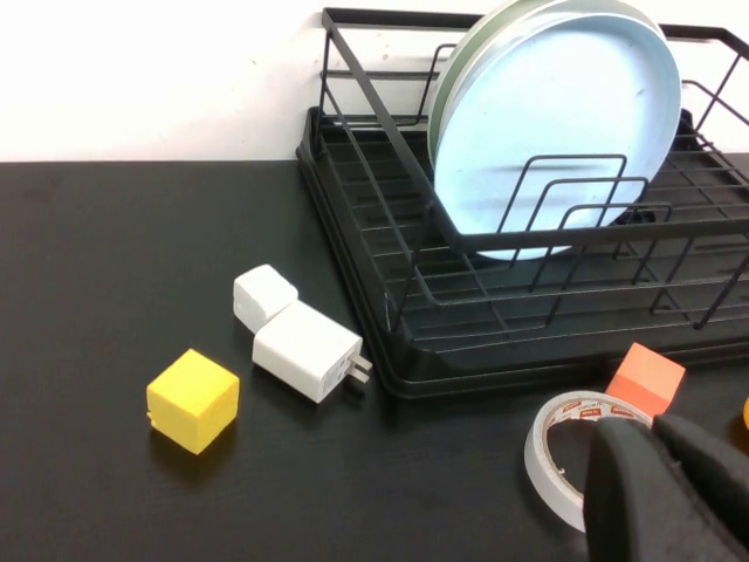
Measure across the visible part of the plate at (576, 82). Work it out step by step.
Physical span ≈ 18.8 cm
Edge pixels: (441, 127), (678, 113)
Span in the image = √((678 − 441)² + (127 − 113)²) = 237 px
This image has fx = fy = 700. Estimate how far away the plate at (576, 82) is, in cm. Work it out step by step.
Depth = focal length × physical span / span in the image = 700 × 18.8 / 237 = 55.5 cm
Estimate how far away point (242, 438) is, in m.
0.428
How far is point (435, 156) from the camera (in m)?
0.536
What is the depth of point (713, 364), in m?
0.542
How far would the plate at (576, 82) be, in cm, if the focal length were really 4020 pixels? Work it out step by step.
Depth = focal length × physical span / span in the image = 4020 × 18.8 / 237 = 318.9 cm
